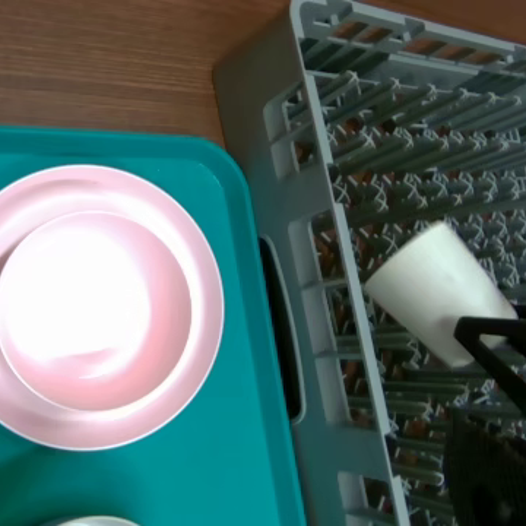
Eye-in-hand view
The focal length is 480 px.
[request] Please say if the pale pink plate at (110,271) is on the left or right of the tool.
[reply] left
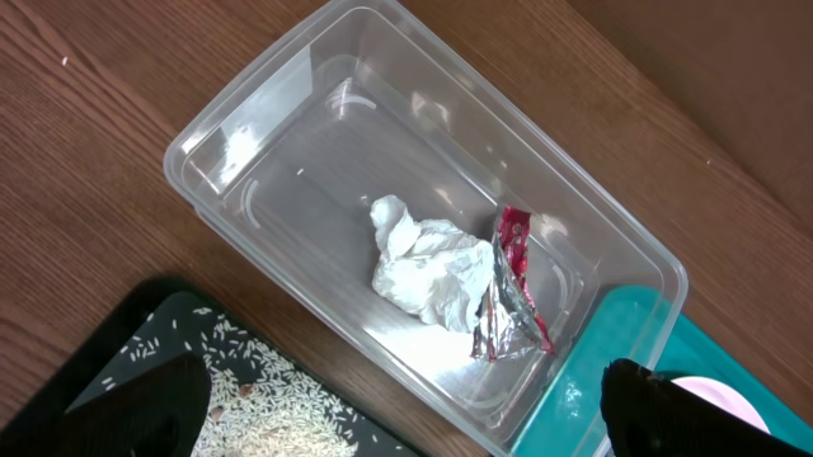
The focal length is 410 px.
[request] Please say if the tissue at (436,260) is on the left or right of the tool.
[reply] right
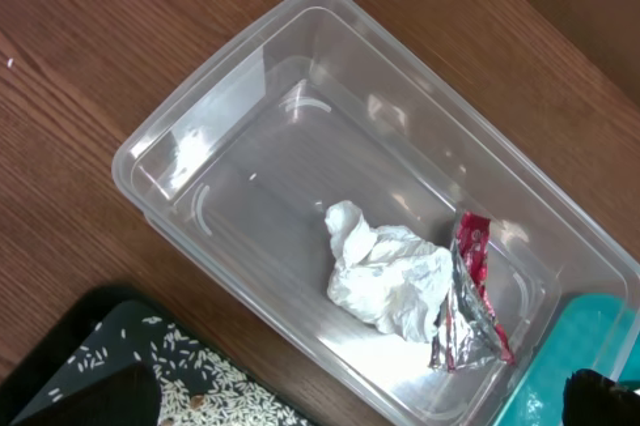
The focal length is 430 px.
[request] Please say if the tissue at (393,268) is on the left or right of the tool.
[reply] right
